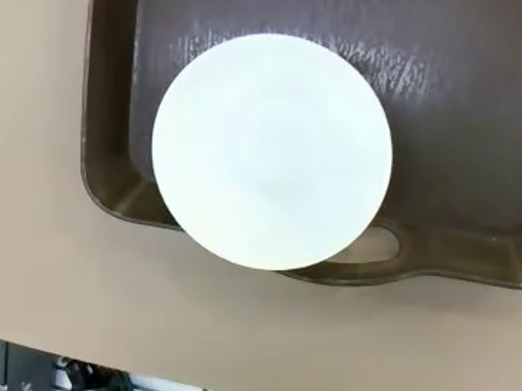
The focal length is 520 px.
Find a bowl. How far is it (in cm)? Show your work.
Position in the image: (272, 151)
Edges: (186, 66), (357, 237)
Span in pixels = √((357 − 186)² + (237 − 66)²) = 242 px
Actual span ≈ 11.3 cm
Depth = focal length × actual span ÷ span in pixels = 520 × 11.3 ÷ 242 = 24.3 cm
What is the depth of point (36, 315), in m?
0.371
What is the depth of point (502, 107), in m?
0.252
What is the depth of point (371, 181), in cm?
23.2
